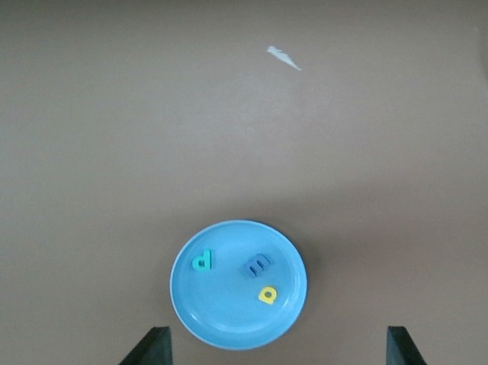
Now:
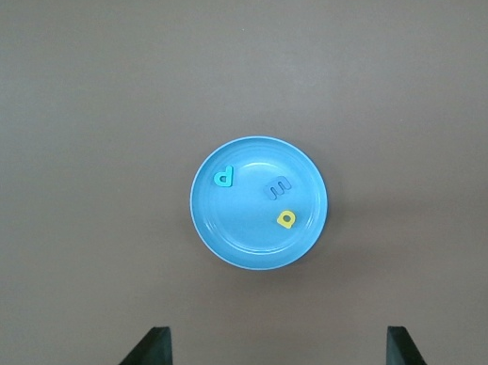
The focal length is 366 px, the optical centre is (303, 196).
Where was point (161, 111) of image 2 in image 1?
[133, 203]
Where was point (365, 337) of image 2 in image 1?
out of view
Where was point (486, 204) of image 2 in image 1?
[455, 258]
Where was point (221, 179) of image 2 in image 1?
[200, 263]
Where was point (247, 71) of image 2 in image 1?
[216, 156]
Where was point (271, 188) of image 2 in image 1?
[250, 267]
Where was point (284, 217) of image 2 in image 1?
[266, 294]
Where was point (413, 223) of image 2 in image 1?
[389, 284]
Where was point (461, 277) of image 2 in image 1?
[439, 329]
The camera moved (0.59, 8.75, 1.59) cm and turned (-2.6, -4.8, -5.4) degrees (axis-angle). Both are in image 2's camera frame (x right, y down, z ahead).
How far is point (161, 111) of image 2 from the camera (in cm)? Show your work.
In image 1: (133, 203)
Lens distortion: small
With the camera's turn undone = (133, 203) rotated by (2.6, 4.8, 5.4) degrees = (170, 172)
Parallax in y = 172 - 111 = 61 px
Pixels from centre = 172 - 196 = -24 px
Depth = (focal length · move down - pixels from centre · move ahead) / parallax = (366 · 8.75 - (-24) · 1.59) / 61 = (3202.5 - (-38.16)) / 61 = 3240.66 / 61 = 53.1 cm
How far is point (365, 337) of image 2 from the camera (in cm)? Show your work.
In image 1: out of view, so can't triangulate
Depth ≈ 59.1 cm
